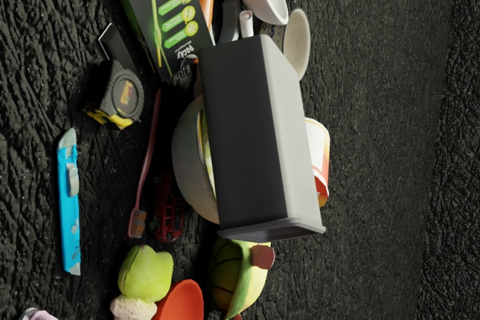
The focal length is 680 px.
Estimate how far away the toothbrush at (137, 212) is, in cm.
82.3
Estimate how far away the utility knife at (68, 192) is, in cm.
70.2
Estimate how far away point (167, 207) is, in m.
0.841
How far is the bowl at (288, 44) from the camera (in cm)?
105.9
